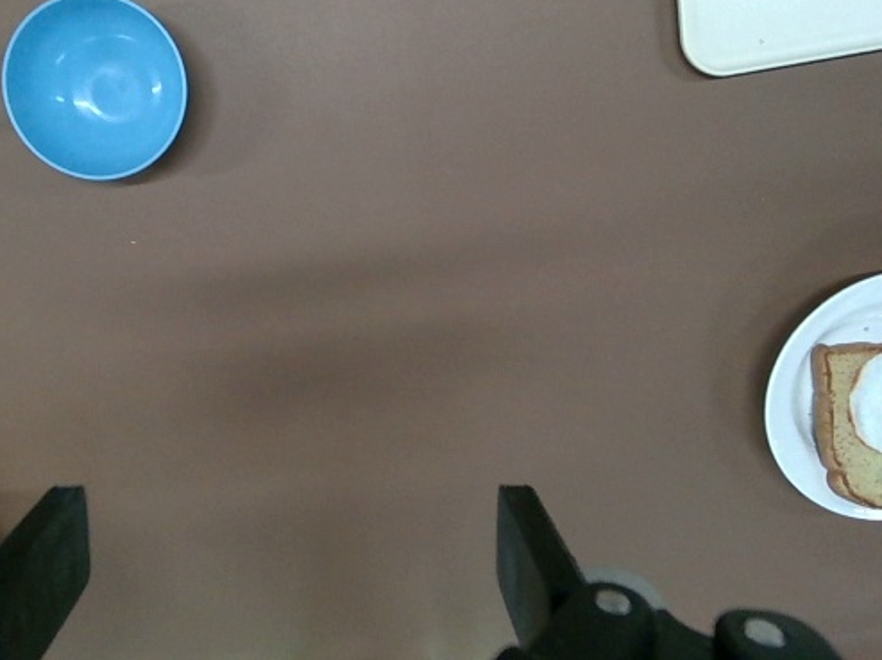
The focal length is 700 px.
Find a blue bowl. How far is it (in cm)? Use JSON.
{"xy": [92, 68], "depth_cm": 54.1}
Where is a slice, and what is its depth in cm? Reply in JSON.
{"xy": [863, 476], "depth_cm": 55.2}
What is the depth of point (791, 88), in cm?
55.2
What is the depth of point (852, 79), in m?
0.55
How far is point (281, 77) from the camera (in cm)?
54.9
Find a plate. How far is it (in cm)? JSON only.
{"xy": [863, 312], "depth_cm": 56.9}
